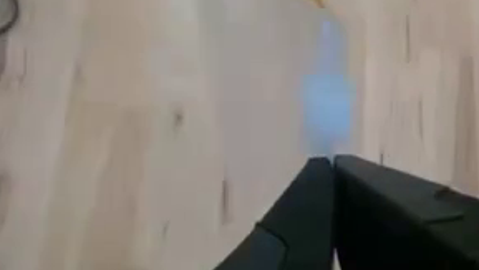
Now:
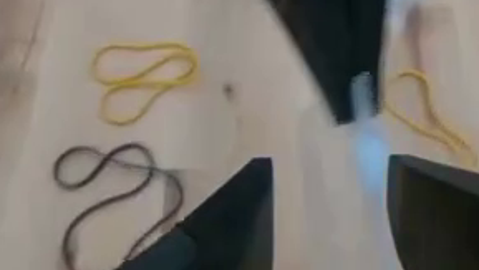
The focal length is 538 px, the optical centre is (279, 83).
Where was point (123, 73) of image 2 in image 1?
out of view
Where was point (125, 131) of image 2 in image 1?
out of view
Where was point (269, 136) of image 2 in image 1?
out of view
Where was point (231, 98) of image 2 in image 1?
out of view
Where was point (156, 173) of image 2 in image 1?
out of view
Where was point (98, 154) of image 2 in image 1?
out of view
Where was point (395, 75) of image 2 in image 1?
out of view
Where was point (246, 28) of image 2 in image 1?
out of view
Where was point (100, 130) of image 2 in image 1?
out of view
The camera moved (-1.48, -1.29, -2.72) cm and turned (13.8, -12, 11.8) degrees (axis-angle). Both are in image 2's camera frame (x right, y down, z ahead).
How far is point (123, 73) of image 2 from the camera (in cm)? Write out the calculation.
Same point in image 1: out of view, so can't triangulate
Depth ≈ 36.8 cm
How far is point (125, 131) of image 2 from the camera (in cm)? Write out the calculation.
Same point in image 1: out of view, so can't triangulate
Depth ≈ 34.5 cm
